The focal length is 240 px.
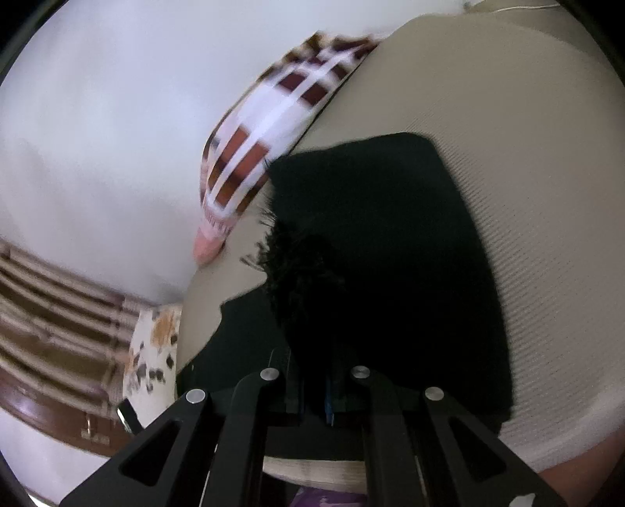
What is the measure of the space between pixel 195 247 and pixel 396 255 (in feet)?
2.035

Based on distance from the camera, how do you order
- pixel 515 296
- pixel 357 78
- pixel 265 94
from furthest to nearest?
1. pixel 265 94
2. pixel 357 78
3. pixel 515 296

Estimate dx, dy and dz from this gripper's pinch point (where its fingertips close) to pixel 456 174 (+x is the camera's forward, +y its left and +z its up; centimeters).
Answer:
(2.2, -11.1, 10.6)

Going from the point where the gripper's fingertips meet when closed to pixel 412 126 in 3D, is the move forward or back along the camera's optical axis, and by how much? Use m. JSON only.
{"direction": "forward", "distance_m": 0.072}

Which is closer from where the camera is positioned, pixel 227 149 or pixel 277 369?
pixel 277 369

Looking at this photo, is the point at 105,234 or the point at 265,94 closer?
the point at 265,94

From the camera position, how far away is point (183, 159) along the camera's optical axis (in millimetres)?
595

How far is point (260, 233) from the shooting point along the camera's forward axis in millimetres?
411

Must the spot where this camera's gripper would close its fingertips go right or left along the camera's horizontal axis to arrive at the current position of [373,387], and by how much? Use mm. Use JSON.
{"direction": "right", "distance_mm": 19}

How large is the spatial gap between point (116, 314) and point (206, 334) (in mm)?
951

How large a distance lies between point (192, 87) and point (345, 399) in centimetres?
68.5

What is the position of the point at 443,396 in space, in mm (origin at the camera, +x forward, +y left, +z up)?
(62, -44, -44)

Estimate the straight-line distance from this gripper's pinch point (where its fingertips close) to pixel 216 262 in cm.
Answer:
55.3

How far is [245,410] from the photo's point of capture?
0.059 m

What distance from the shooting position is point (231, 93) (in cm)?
46.5

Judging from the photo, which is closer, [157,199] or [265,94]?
[265,94]

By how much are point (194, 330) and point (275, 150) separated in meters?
0.542

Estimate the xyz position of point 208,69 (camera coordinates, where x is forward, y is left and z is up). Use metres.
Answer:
(0.399, 0.249, 0.475)

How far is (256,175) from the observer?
0.450m

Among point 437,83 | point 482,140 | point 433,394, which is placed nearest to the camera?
point 433,394

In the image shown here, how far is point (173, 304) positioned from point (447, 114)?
1.475 m

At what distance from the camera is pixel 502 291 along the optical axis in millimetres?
107

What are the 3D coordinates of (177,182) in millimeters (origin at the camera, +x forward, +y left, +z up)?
(656, 430, 264)

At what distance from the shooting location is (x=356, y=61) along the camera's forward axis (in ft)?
1.067

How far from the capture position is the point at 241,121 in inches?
16.87

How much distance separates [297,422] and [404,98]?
314mm

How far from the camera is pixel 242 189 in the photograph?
468 mm
